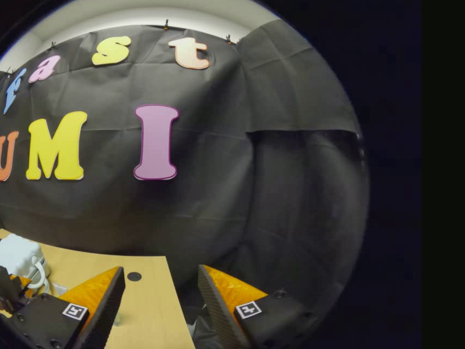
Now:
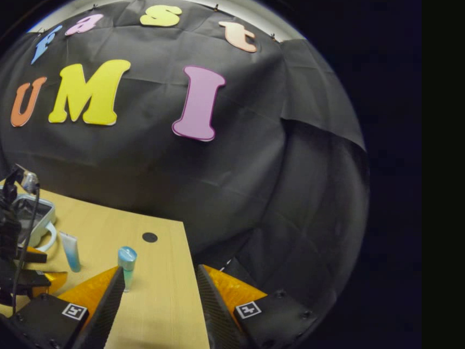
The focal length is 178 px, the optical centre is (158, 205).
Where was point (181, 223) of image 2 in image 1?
[163, 257]
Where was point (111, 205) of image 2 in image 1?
[97, 250]
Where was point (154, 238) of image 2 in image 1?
[138, 277]
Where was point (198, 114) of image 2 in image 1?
[156, 155]
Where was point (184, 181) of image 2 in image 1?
[158, 220]
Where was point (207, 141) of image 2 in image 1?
[171, 178]
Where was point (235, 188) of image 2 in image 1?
[210, 216]
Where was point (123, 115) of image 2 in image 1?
[89, 168]
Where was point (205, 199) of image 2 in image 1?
[182, 232]
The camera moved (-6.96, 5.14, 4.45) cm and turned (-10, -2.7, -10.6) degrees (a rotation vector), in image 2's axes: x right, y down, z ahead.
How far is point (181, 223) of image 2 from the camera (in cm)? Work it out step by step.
In image 1: (163, 257)
Lens distortion: too large to triangulate
Depth by eye: about 78.2 cm
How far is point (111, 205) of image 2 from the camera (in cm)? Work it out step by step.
In image 1: (97, 250)
Lens distortion: too large to triangulate
Depth by eye: about 77.7 cm
